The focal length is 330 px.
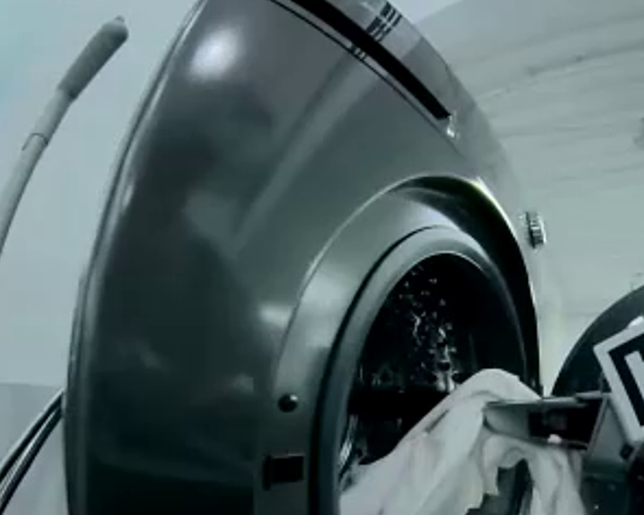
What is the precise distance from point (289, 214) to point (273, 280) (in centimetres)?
3.2

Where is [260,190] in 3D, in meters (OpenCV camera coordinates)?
(-0.026, -0.029, 0.150)

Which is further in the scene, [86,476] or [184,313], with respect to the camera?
[184,313]

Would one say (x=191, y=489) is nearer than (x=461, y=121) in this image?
Yes

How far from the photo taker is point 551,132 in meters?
2.392

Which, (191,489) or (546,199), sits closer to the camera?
(191,489)

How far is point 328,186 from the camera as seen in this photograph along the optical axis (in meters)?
0.175

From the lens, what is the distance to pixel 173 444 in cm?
10.0

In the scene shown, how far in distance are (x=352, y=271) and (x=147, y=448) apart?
13.0 cm

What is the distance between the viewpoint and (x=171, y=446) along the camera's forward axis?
9.9 cm

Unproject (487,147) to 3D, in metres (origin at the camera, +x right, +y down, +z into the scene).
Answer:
(0.170, -0.129, 0.345)

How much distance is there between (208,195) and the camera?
0.442 ft

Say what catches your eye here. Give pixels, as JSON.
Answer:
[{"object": "cloth", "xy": [424, 463]}]

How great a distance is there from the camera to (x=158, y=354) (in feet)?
0.352

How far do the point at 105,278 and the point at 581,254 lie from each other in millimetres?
5170

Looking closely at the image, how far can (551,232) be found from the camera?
3633 mm

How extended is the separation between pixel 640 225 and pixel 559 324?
2954 mm

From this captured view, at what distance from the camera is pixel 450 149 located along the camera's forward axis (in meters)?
0.271
